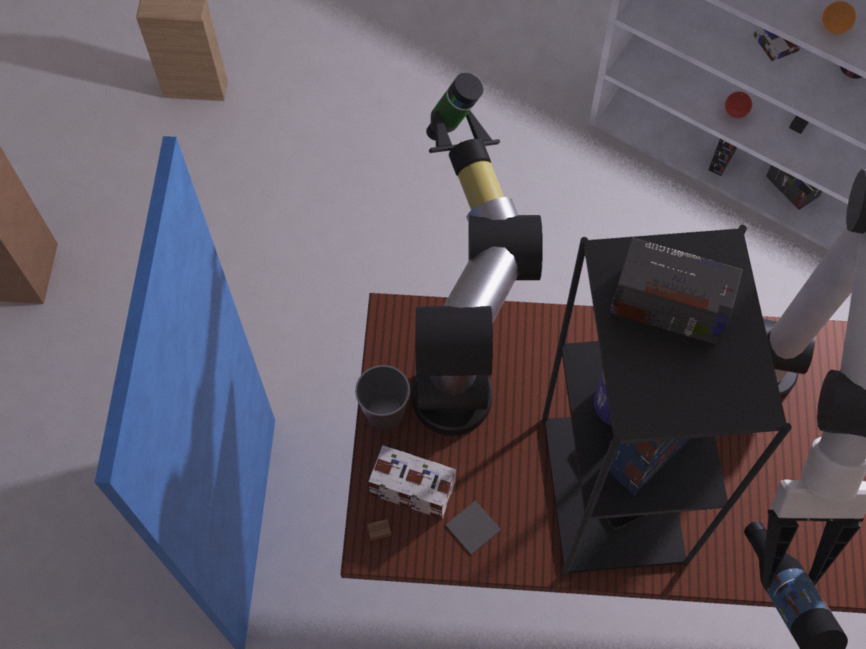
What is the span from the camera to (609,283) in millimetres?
1455

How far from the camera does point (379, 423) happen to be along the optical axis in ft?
6.57

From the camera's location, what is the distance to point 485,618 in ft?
8.60

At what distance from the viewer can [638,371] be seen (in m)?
1.41

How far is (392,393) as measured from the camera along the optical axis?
205.1 cm

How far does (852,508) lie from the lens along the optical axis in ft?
5.15

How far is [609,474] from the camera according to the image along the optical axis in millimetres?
1674

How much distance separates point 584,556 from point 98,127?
6.246ft

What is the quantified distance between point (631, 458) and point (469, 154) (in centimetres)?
61.1

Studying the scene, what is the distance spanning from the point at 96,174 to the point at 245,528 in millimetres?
1123

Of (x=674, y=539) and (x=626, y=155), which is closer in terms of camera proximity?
(x=674, y=539)

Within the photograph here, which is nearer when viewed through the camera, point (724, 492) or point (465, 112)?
point (724, 492)

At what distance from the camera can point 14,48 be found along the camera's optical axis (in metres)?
3.29

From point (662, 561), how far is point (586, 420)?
1.201 ft

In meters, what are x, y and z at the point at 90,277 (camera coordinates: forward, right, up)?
(2.989, -0.853, 0.118)

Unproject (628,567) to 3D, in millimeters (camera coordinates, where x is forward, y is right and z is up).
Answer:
(1940, 315, -394)

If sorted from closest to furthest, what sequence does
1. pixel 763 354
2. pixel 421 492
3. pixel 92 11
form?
pixel 763 354 → pixel 421 492 → pixel 92 11
